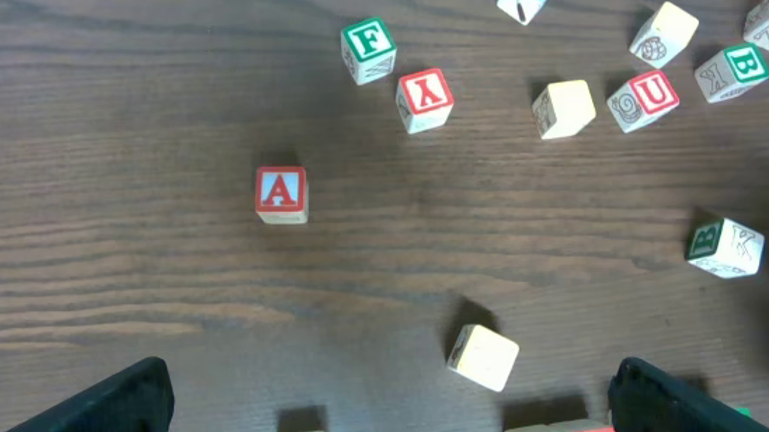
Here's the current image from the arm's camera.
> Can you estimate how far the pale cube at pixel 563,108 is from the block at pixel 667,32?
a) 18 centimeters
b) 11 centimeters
b)
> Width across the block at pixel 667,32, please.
3 centimeters
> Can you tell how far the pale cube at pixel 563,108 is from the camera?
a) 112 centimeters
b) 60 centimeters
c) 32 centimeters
c)
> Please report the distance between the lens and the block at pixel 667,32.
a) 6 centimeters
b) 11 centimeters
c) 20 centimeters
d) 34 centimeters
d)
